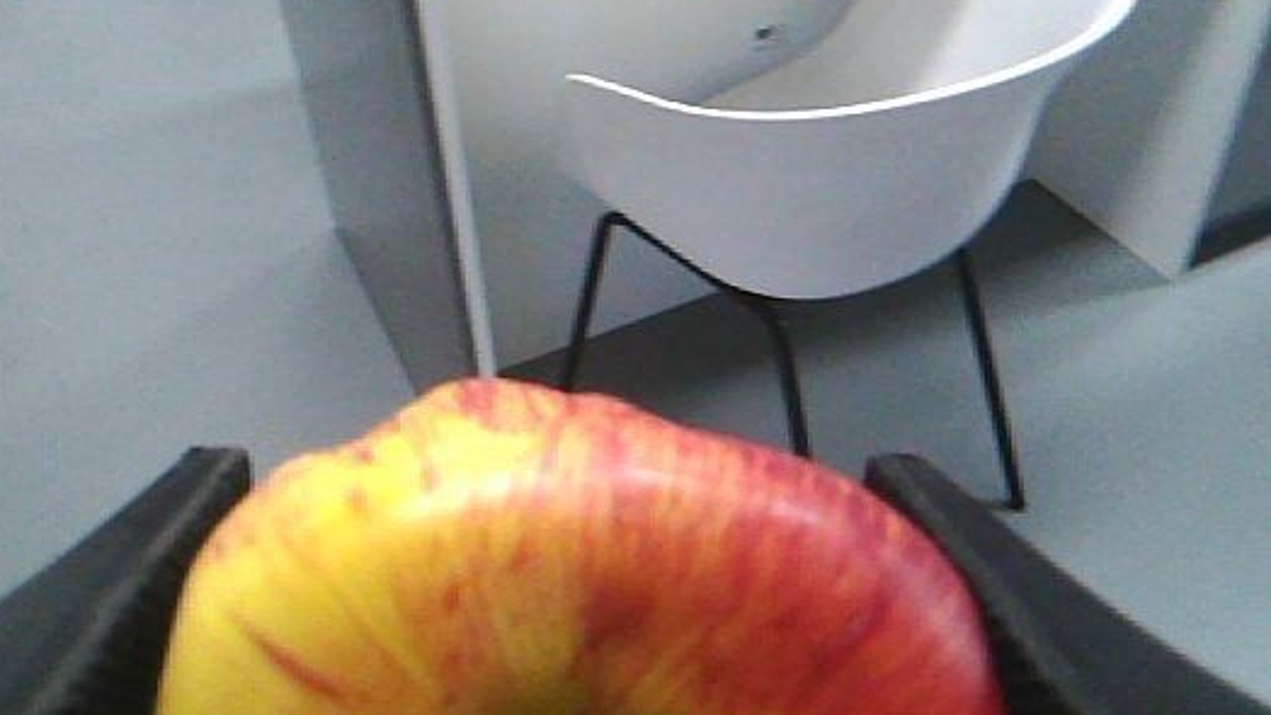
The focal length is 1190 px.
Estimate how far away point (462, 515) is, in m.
0.09
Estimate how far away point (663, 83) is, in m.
1.55
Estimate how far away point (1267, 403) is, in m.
1.68
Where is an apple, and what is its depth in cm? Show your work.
Location: (525, 621)
Opposite edges: (178, 619), (978, 619)
Apparent size = 978 - 178 = 800 px
Actual size ~ 6.2 cm
Distance = focal length * actual size / apparent size = 1190 * 6.2 / 800 = 9.2 cm
